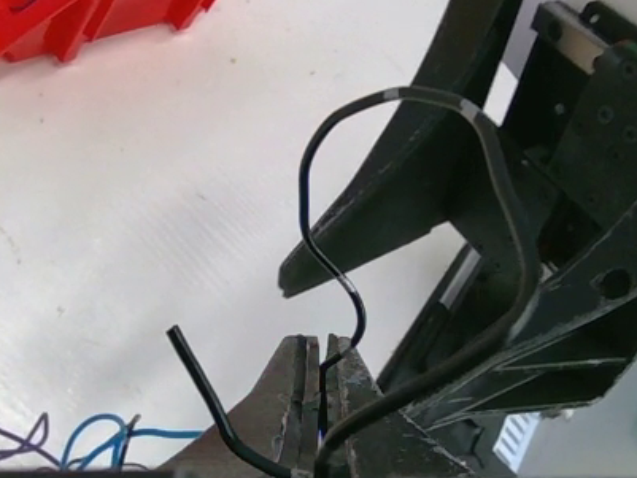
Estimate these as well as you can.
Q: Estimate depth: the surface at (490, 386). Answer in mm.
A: 202 millimeters.
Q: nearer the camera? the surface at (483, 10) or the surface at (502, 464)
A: The surface at (483, 10).
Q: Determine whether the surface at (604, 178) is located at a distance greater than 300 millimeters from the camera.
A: No.
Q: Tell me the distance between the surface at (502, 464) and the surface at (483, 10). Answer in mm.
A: 366 millimeters.
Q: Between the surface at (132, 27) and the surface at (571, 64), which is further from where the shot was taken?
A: The surface at (132, 27).
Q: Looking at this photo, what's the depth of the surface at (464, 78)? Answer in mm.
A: 221 millimeters.
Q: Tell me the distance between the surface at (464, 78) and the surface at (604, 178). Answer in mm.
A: 53 millimeters.
